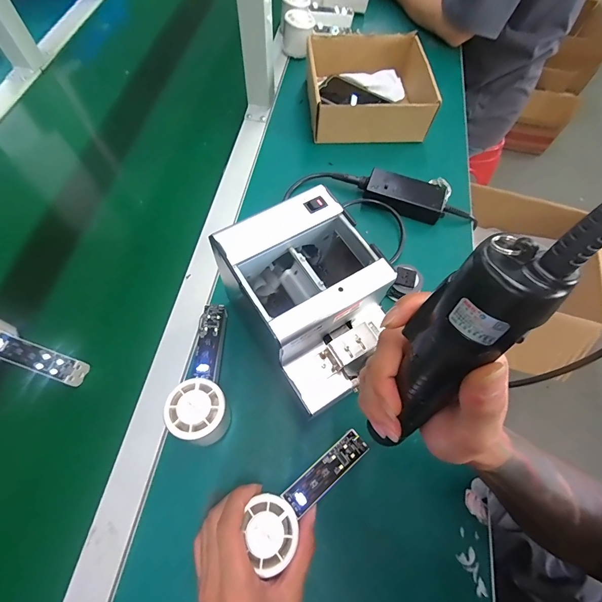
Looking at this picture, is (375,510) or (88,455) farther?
(88,455)

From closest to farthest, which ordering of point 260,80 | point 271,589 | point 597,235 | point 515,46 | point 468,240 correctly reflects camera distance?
1. point 597,235
2. point 271,589
3. point 468,240
4. point 260,80
5. point 515,46

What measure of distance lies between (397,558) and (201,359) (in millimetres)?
283

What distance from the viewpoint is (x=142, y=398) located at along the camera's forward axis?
0.376 metres

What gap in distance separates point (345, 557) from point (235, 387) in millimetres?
204

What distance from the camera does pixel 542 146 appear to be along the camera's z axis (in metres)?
1.523

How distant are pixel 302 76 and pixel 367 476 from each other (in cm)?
70.4

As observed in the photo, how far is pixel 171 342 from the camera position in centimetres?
41.3

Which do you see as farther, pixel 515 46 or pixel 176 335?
pixel 515 46

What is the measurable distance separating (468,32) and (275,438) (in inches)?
33.44

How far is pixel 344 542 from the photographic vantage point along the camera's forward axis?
0.342 meters

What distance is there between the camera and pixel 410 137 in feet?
1.879

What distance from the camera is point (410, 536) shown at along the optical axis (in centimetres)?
34.5

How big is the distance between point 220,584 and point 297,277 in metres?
0.256

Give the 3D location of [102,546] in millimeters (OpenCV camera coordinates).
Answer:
(-187, 232, 316)

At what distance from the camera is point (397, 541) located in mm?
343

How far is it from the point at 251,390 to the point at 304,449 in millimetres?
86

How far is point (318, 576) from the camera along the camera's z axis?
1.057 ft

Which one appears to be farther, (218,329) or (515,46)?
(515,46)

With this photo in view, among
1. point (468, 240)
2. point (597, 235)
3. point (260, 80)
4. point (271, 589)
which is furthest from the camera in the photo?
point (260, 80)

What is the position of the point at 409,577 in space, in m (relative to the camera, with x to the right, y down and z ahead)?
(0.106, 0.271, 0.328)

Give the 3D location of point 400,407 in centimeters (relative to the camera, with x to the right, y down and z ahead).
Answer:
(6.4, 6.9, 21.6)

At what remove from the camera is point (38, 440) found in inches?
16.52
